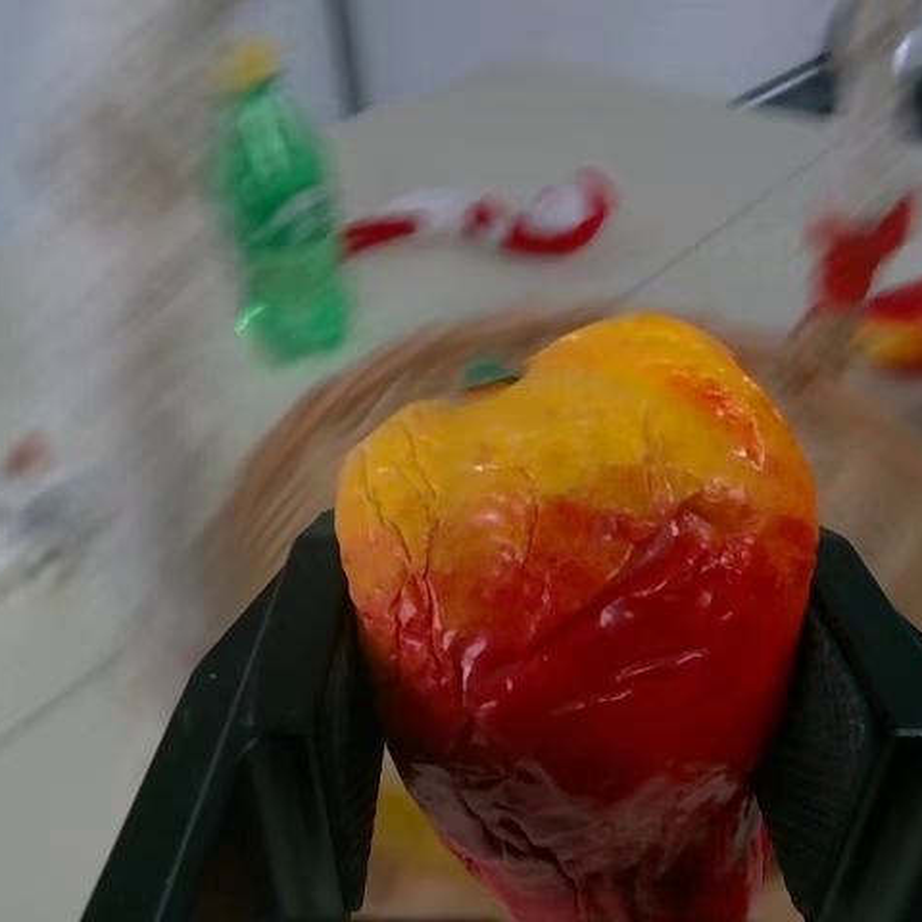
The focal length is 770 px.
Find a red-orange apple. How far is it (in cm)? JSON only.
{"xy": [581, 615], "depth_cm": 6.3}
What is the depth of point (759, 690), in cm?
6.8
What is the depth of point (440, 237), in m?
0.508
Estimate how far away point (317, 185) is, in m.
0.371
